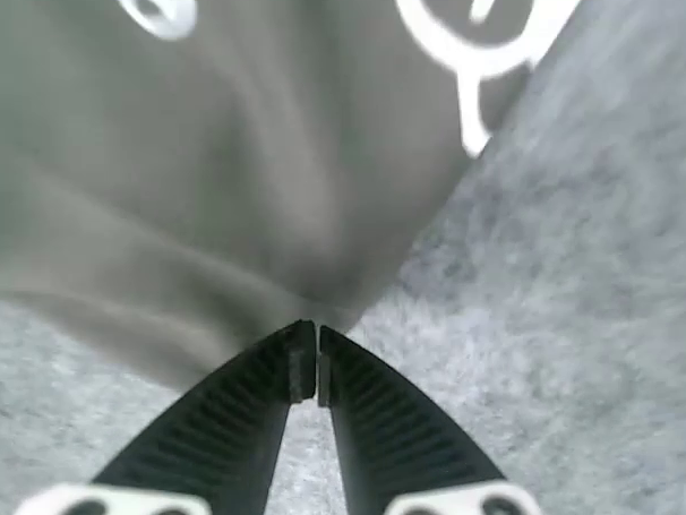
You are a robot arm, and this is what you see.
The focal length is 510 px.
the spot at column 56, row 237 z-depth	13.5 cm
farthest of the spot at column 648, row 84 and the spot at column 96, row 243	the spot at column 96, row 243
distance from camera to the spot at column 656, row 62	10.7 cm
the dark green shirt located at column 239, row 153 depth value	12.1 cm
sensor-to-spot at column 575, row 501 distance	18.1 cm
